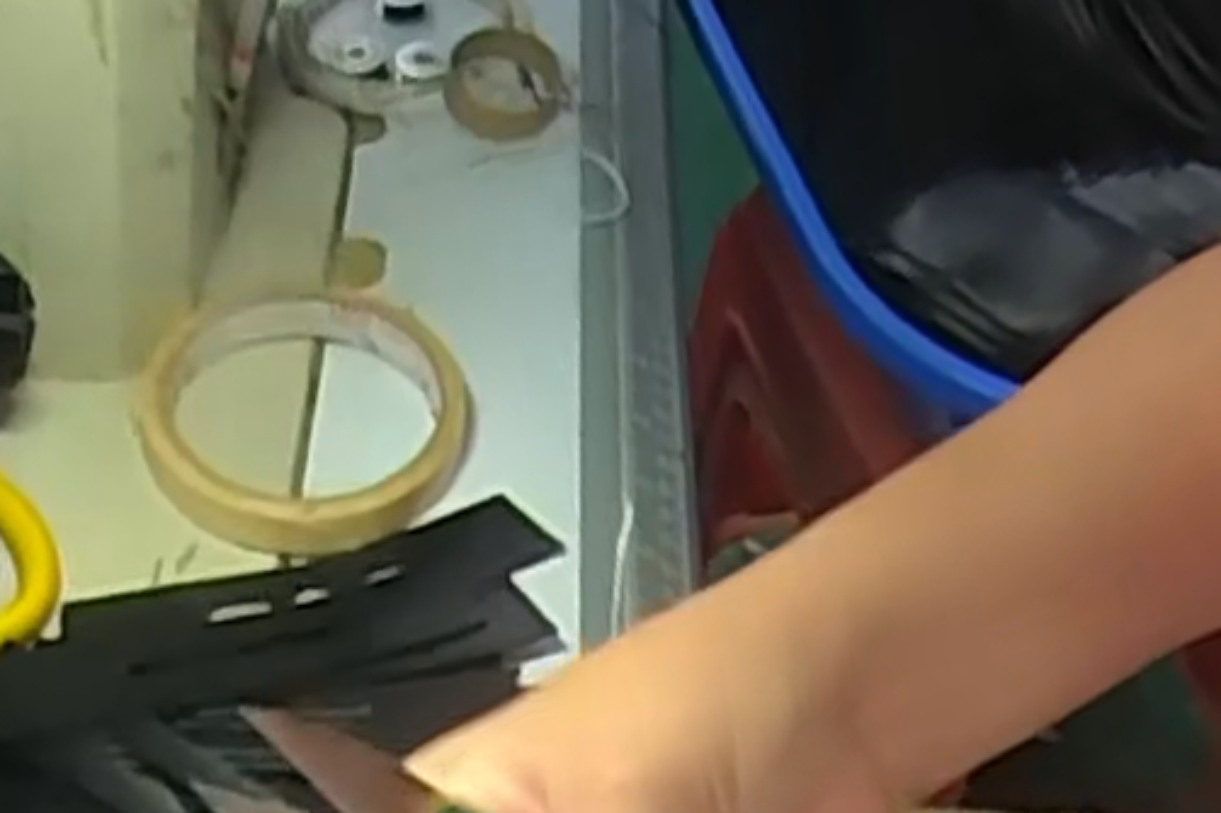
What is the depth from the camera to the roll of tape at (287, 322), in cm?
50.0
